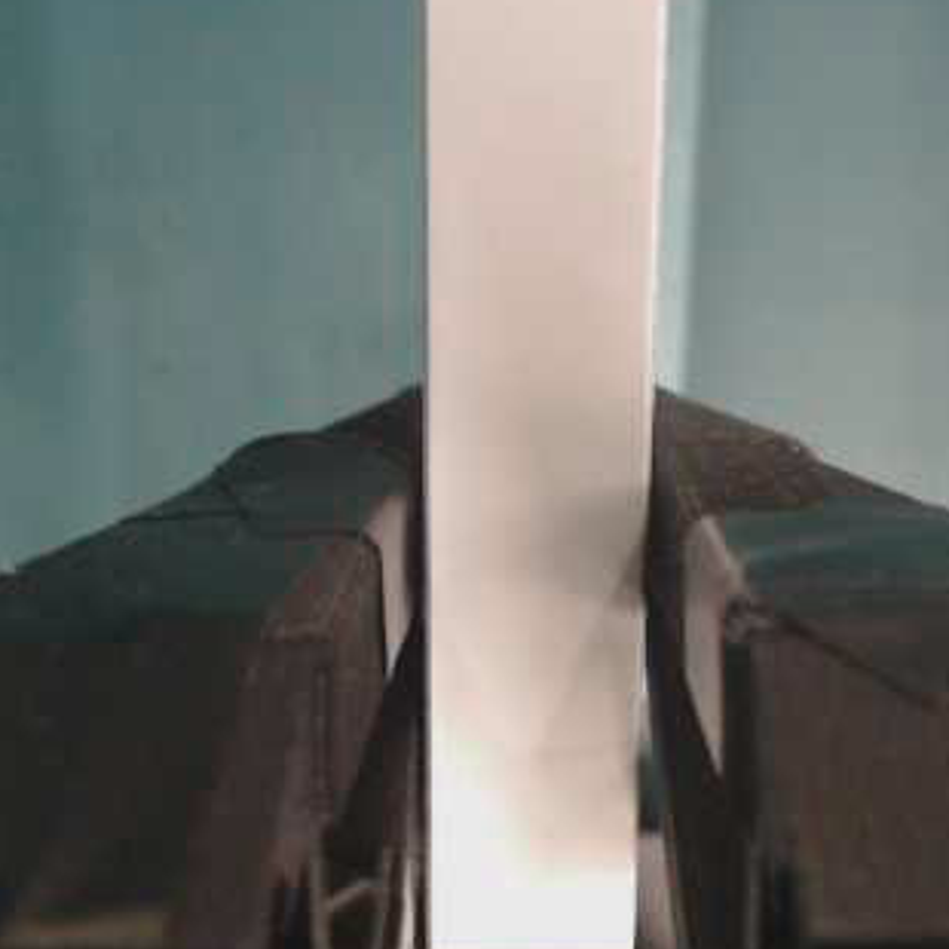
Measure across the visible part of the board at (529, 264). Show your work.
Real size ≈ 1.5 cm
Opposite edges: (427, 264), (656, 264)
Size in pixels = 656 − 427 = 229 px
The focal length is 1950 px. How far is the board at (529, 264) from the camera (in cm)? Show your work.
Depth = focal length × real size / size in pixels = 1950 × 1.5 / 229 = 12.8 cm
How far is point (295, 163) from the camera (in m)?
0.481
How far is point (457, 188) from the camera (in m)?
0.123
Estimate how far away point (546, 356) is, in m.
0.126
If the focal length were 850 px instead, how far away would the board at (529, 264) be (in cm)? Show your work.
Depth = focal length × real size / size in pixels = 850 × 1.5 / 229 = 5.6 cm
